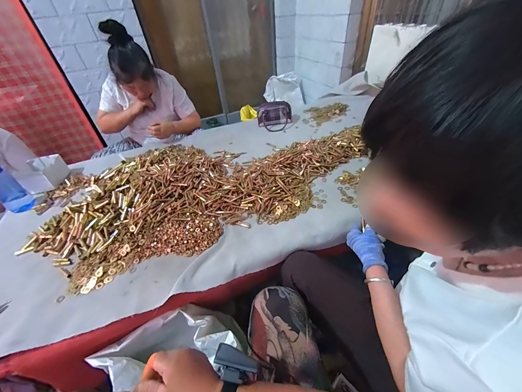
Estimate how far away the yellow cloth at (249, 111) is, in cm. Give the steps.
Endpoints: (239, 113), (257, 113)
Real size: about 13.1 cm
Size in the image = 257 - 239 = 18 px
Focal length: about 220 px
Distance = focal length * real size / size in the image = 220 * 13.1 / 18 = 160.1 cm
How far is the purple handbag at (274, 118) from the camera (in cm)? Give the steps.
Endpoints: (257, 116), (291, 116)
Real size: about 17.8 cm
Size in the image = 291 - 257 = 34 px
Distance = focal length * real size / size in the image = 220 * 17.8 / 34 = 115.2 cm
